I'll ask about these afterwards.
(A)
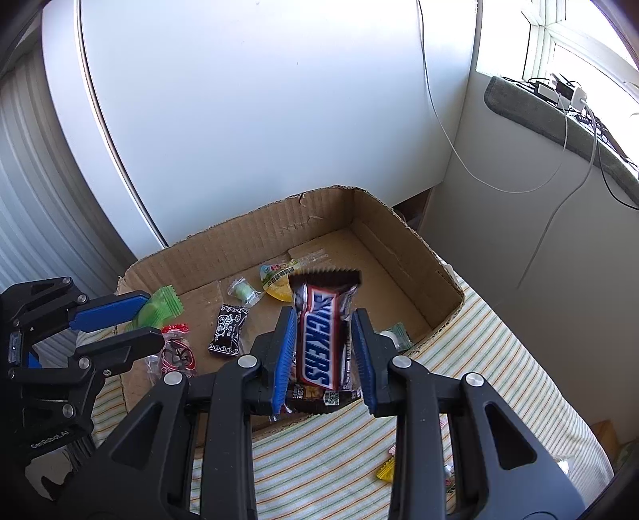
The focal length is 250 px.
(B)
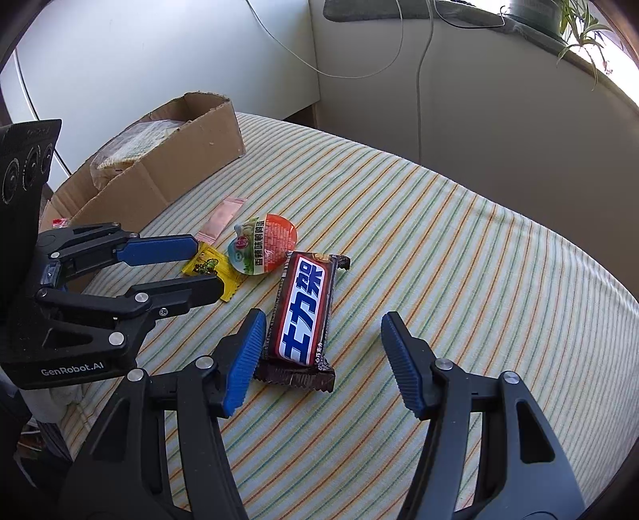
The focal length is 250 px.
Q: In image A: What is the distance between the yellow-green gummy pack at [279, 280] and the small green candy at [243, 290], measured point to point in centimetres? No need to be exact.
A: About 4 cm, straight-line.
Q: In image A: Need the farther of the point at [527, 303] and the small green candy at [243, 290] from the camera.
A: The point at [527, 303] is deeper.
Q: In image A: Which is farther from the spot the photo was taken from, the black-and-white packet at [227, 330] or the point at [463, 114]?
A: The more distant is the point at [463, 114].
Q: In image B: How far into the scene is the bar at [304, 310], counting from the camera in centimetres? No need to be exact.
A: It's roughly 11 cm from the lens.
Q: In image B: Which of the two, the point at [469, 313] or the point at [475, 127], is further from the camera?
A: My answer is the point at [475, 127].
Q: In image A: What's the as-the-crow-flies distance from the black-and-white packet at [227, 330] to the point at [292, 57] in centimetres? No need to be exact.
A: About 28 cm.
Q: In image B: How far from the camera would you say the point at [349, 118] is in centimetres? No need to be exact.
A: It's about 59 cm away.
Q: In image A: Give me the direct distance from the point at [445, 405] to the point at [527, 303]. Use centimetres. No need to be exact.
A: About 60 cm apart.
